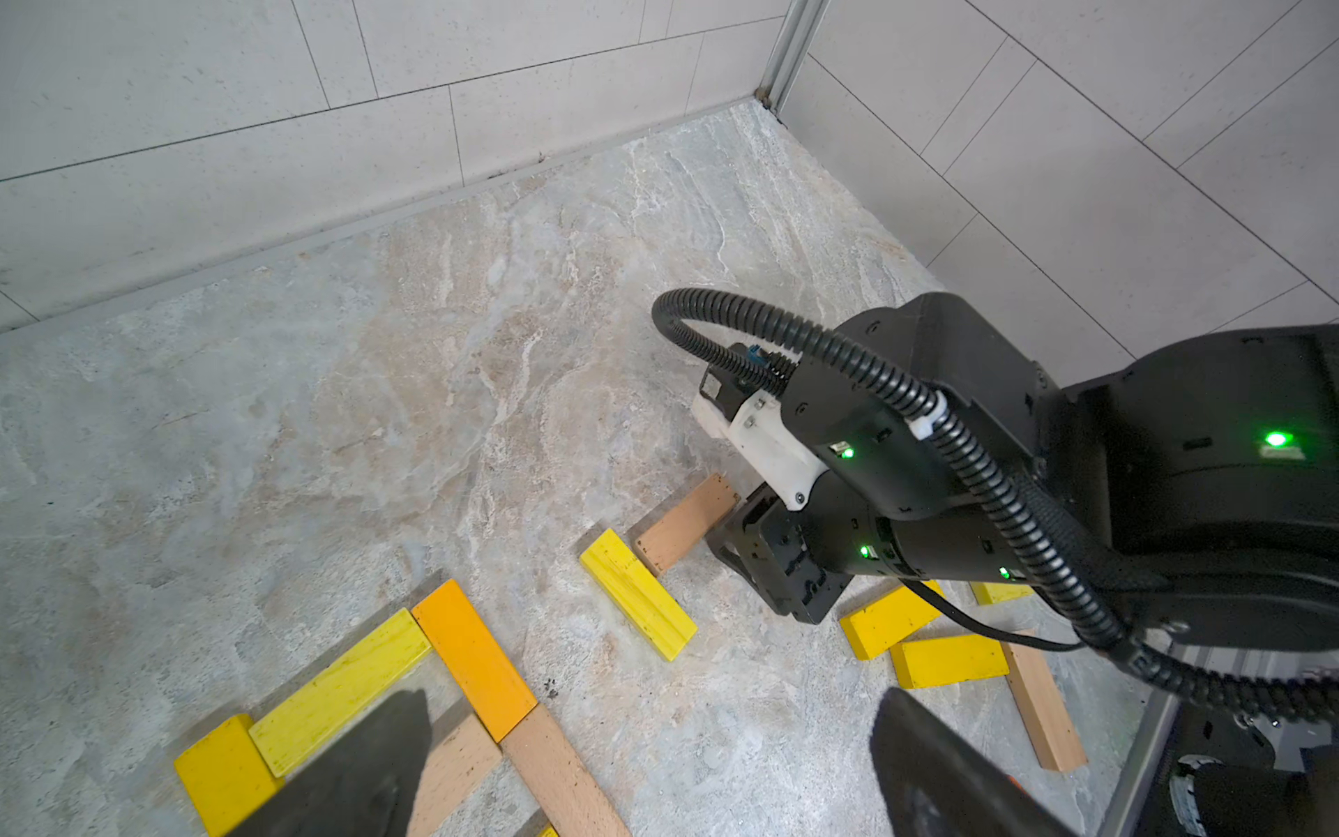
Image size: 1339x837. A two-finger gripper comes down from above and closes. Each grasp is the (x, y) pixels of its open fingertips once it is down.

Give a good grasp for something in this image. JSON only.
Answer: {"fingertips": [[610, 624], [660, 567]]}

